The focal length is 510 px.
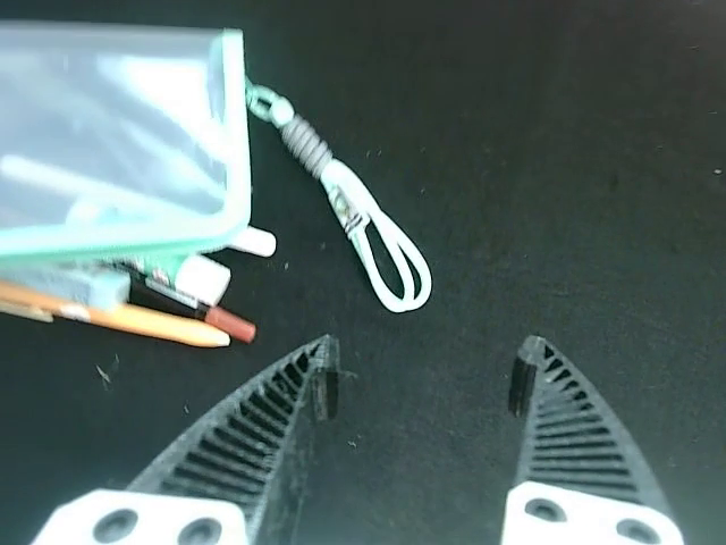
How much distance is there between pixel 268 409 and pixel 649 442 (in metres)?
0.30

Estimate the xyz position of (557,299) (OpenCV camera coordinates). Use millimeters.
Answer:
(116, 17, 328)

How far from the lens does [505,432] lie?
0.992 ft

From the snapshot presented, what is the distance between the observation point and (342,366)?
0.944 ft

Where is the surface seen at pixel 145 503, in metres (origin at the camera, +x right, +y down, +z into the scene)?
(-0.034, 0.034, 0.075)

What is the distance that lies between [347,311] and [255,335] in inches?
2.09

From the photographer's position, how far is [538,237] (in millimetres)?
335

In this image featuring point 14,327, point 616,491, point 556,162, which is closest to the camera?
point 616,491

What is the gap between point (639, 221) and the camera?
355 millimetres

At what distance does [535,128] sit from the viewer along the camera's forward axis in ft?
1.16

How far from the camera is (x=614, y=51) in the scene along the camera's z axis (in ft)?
1.26

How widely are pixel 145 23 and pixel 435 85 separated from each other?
182mm

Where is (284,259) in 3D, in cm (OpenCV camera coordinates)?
(-5.3, -0.8, 29.4)

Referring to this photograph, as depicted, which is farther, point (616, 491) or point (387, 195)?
point (387, 195)

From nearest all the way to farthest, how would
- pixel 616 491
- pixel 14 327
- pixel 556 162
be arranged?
1. pixel 616 491
2. pixel 14 327
3. pixel 556 162

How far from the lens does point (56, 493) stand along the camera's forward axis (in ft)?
0.80

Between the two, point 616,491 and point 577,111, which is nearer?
point 616,491

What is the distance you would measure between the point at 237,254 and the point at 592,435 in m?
0.23

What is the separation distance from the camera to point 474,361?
0.31 meters

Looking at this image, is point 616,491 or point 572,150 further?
point 572,150

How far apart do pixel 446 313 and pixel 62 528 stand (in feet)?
0.83

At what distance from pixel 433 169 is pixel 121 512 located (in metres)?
0.28

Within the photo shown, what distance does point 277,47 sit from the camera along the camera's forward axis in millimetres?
322
